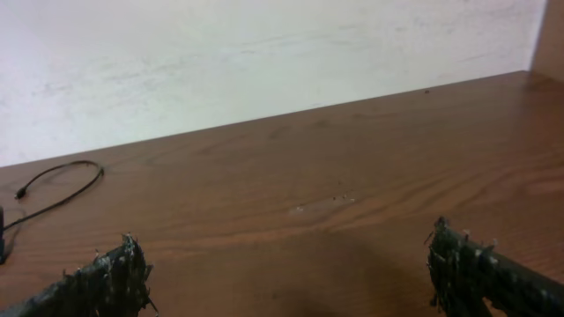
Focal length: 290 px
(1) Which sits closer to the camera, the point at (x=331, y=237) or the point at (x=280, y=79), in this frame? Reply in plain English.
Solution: Of the point at (x=331, y=237) and the point at (x=280, y=79), nearest the camera position is the point at (x=331, y=237).
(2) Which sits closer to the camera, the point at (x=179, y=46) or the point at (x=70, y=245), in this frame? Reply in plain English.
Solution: Of the point at (x=179, y=46) and the point at (x=70, y=245), nearest the camera position is the point at (x=70, y=245).
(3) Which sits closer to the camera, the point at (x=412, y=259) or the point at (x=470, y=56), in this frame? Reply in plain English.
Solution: Of the point at (x=412, y=259) and the point at (x=470, y=56), nearest the camera position is the point at (x=412, y=259).
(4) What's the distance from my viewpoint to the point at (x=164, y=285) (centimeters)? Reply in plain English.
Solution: The range from the camera to the point at (x=164, y=285) is 29.1 cm.
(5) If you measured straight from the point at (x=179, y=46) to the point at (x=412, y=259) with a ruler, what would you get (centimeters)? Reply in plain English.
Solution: The vector from the point at (x=179, y=46) to the point at (x=412, y=259) has a length of 50.3 cm.
